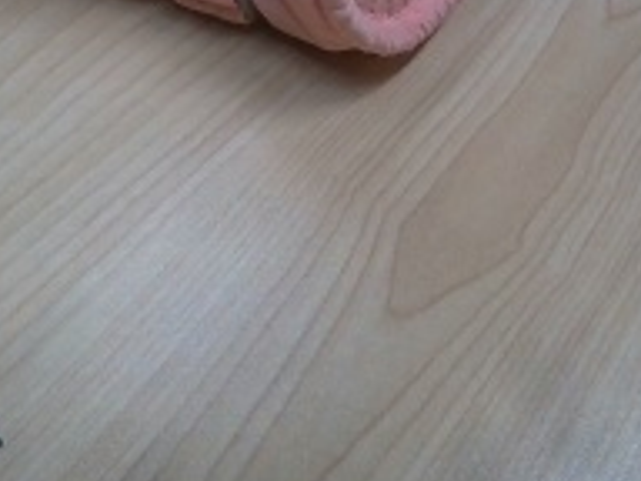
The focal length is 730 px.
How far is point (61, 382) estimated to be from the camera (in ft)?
0.40

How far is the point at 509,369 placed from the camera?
135 millimetres

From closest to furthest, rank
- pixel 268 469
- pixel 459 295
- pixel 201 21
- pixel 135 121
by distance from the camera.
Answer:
pixel 268 469, pixel 459 295, pixel 135 121, pixel 201 21

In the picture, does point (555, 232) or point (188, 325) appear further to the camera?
point (555, 232)

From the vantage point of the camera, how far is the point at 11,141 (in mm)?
161

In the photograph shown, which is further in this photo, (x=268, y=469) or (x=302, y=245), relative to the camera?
(x=302, y=245)

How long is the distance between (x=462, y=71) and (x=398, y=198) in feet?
0.17

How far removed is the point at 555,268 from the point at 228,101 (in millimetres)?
84

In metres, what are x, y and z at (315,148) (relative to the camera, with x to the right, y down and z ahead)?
(-0.002, -0.021, 0.169)

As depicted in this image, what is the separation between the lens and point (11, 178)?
0.15 metres

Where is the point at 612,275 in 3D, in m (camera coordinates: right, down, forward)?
(0.059, 0.007, 0.153)

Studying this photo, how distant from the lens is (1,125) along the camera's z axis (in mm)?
165

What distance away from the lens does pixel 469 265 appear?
151 mm

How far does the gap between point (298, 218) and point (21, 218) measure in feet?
0.19

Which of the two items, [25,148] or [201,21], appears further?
[201,21]

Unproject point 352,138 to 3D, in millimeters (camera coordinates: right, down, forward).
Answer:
(7, -24, 173)

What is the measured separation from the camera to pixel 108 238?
0.477 ft

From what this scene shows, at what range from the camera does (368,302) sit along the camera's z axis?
0.465ft

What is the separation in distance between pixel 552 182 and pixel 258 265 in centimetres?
7.1

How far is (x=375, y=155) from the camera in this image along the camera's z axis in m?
0.17

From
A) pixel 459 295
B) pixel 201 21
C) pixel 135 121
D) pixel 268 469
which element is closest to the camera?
pixel 268 469

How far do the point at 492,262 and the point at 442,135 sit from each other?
0.04 meters

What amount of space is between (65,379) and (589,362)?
9.5 centimetres
